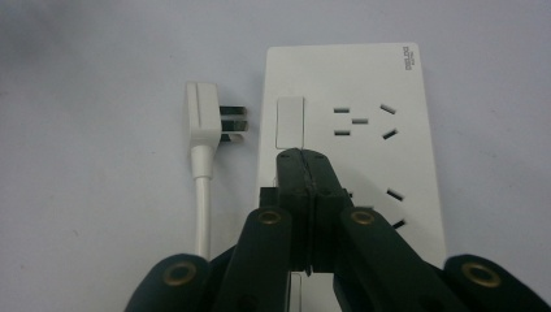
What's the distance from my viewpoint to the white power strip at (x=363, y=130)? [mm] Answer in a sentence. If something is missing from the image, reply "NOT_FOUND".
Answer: The camera sees the white power strip at (x=363, y=130) at a depth of 139mm.
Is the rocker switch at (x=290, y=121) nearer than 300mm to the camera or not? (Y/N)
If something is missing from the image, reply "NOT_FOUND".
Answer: Y
